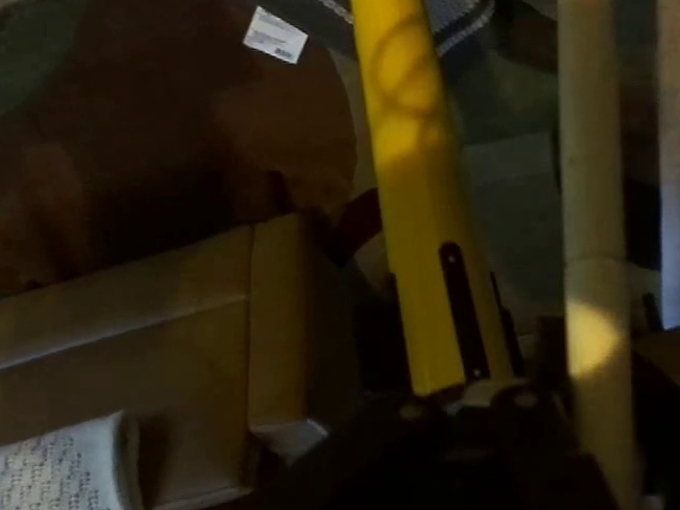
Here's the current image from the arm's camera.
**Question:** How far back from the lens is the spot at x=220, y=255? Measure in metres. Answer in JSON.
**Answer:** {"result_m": 1.62}

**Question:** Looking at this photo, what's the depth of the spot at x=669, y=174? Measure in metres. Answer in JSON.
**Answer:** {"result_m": 1.82}

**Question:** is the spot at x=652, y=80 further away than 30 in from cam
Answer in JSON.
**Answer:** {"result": true}

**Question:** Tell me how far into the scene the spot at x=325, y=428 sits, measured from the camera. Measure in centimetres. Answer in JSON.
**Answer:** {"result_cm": 137}

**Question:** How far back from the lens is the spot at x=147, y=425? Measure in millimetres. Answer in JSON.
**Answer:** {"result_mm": 1426}

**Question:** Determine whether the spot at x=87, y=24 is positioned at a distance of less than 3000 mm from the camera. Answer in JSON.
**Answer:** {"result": true}

